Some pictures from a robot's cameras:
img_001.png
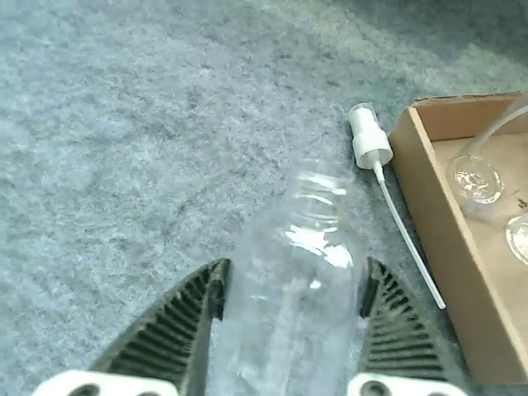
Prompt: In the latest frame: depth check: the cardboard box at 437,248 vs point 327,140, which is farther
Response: point 327,140

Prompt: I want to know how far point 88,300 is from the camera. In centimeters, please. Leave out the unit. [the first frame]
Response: 18.9

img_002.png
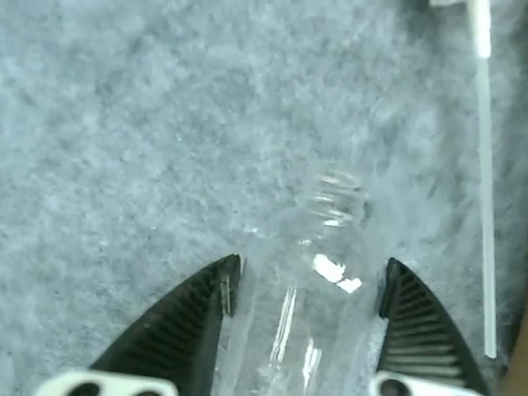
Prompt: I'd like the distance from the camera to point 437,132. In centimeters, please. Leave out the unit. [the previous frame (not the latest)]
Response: 24.9

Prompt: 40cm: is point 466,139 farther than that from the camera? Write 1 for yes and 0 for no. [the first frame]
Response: 0

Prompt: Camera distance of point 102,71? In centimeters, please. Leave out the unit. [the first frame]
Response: 25.2

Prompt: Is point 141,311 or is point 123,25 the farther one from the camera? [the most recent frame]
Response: point 141,311

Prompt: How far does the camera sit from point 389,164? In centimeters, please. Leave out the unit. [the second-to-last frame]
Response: 24.6

